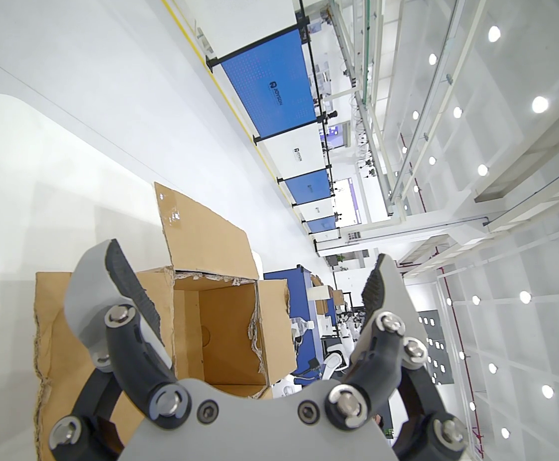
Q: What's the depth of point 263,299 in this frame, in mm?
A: The camera is 548 mm from point 263,299.
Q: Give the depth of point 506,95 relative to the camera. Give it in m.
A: Somewhere near 4.154 m.
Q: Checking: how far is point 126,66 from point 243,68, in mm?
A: I'd say 1679 mm.
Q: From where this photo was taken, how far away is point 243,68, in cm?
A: I'd estimate 279.6 cm.
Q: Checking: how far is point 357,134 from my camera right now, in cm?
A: Roughly 678.9 cm from the viewpoint.
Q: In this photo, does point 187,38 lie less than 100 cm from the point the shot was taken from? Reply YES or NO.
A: NO
